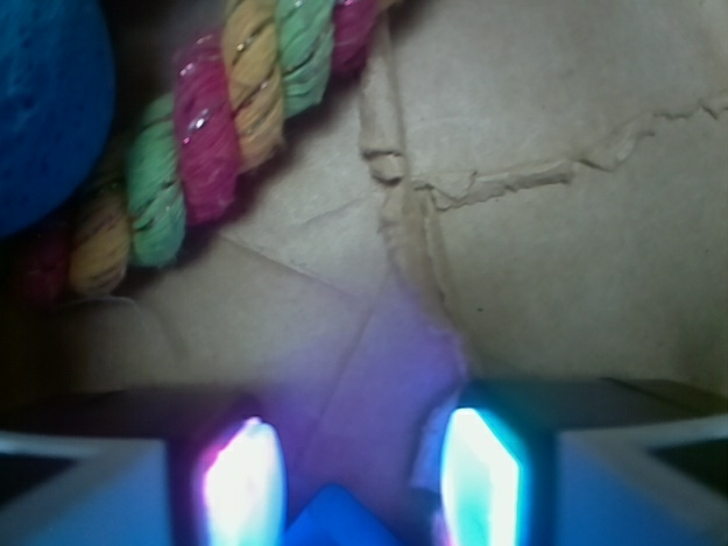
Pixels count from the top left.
How far off is the point at (96, 361) from the point at (417, 430)? Give it in inches. Just the number. 2.5
Estimate how far the point at (430, 389) lies from the point at (624, 112) in the physical scene. Give it in inches. Just the number. 2.4
Looking at this photo, what's the depth of the point at (417, 430)? Give it in inches. Just the number. 2.7
What's the camera depth reading for the point at (430, 389)? Give it in inches. Just the number. 2.7
the camera and the point at (237, 220) more than 2 inches apart? yes
What's the distance from my viewpoint to the point at (360, 48)? Give it in inches. Just the number. 2.4
